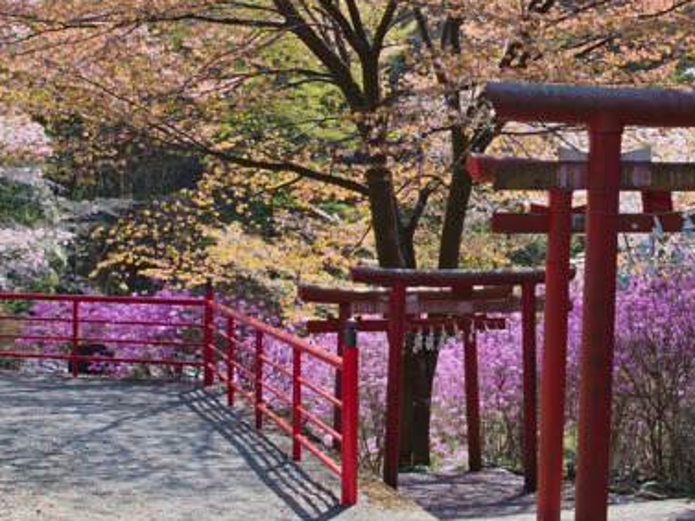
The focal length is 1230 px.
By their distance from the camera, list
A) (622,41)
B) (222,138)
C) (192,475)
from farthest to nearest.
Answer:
(222,138) > (622,41) > (192,475)

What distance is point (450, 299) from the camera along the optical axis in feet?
35.8

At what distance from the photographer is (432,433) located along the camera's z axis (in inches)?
711

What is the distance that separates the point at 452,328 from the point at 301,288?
207cm

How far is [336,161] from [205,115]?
2409 millimetres

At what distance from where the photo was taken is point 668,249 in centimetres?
1513

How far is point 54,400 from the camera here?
522 inches

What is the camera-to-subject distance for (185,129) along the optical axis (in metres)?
13.6

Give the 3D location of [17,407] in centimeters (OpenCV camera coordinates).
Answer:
(-321, 143, 1266)

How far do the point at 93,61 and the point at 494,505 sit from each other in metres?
5.99

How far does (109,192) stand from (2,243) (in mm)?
9834

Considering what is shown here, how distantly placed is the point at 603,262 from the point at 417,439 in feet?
28.2

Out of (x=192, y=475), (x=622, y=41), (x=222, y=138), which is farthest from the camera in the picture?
(x=222, y=138)

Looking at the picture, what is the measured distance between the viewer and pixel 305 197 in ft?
48.7

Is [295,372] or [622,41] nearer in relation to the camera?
[295,372]

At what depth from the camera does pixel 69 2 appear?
12868 millimetres

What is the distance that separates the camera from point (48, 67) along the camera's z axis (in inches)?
502

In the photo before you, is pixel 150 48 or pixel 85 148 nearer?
pixel 150 48

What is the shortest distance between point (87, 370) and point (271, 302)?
10.4 ft

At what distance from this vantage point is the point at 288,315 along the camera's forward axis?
779 inches

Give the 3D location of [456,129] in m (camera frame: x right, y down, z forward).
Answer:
(1.12, -1.34, 12.49)

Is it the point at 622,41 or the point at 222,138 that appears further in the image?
the point at 222,138

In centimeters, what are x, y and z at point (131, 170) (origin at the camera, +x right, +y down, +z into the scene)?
(-461, -199, 2728)
